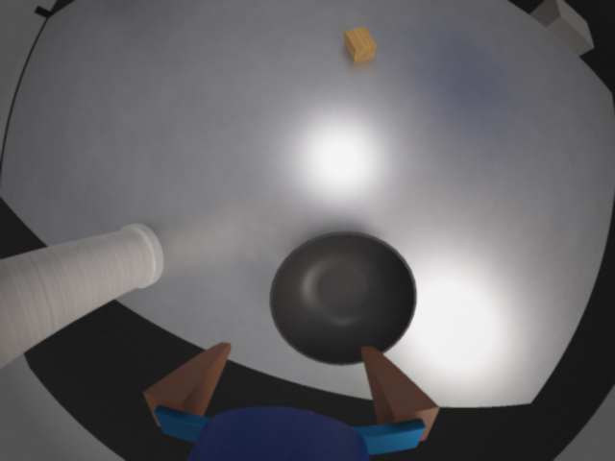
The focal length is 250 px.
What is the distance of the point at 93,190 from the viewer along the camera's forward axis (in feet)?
0.97

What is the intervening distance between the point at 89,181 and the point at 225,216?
28.0 centimetres

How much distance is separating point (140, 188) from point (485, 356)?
0.55 meters

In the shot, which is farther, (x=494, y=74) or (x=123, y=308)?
(x=123, y=308)

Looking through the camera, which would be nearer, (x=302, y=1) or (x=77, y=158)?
(x=302, y=1)

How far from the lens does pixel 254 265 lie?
10.97 inches

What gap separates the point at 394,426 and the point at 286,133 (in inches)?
10.46

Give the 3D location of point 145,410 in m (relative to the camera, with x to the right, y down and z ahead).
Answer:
(-1.353, 1.506, 1.352)

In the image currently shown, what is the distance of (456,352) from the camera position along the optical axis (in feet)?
0.88

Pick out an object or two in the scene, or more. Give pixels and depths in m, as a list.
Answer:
- bowl (343,297): 0.268 m
- block (359,44): 0.208 m

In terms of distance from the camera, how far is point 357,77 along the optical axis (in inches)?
9.34

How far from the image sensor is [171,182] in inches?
10.92

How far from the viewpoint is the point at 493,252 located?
245 millimetres

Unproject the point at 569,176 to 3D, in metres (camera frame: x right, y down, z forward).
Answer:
(0.394, -0.082, 0.213)

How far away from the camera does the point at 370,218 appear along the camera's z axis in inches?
10.14

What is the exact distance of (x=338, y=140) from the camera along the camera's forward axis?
250 mm

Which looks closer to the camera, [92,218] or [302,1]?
[302,1]

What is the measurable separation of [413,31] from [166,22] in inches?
14.49
